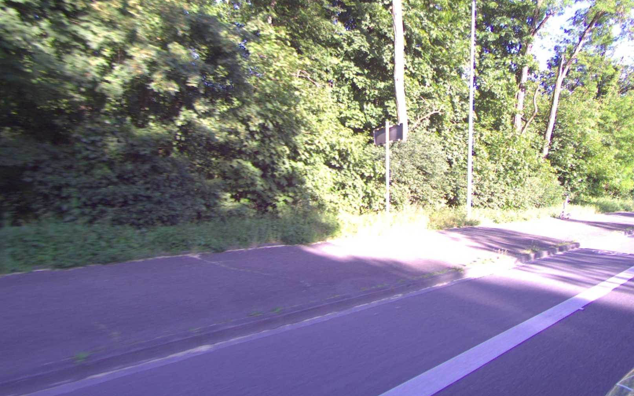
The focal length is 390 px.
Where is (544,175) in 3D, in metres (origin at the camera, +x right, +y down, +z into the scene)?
(13.02, -1.23, 22.39)

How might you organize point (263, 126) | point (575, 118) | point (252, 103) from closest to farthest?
1. point (252, 103)
2. point (263, 126)
3. point (575, 118)

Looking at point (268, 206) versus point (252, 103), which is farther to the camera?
point (268, 206)

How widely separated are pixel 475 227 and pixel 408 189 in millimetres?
2553

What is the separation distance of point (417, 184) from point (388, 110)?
4433 mm

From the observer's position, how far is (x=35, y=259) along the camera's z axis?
5962 millimetres

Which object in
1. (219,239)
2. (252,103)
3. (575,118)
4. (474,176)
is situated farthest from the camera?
(575,118)

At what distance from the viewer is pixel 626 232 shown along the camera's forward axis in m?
14.8

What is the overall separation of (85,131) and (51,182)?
3.58ft

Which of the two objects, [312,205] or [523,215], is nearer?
[312,205]

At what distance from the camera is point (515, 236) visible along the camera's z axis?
11.5 meters

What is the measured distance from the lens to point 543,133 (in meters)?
27.2

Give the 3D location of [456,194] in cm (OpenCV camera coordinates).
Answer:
(582, -16, 1628)

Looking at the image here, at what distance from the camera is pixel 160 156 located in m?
8.36

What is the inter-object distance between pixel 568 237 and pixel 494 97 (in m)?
14.6

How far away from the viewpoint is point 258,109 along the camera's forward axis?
9.12m

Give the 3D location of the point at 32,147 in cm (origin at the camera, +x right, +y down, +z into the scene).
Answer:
(-514, -89, 701)

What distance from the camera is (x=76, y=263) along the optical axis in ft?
20.0

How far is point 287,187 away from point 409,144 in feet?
17.6

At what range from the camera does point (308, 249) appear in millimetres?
8191

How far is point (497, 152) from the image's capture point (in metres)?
18.2

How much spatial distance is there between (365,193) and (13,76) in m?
9.88

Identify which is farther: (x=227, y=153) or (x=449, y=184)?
(x=449, y=184)
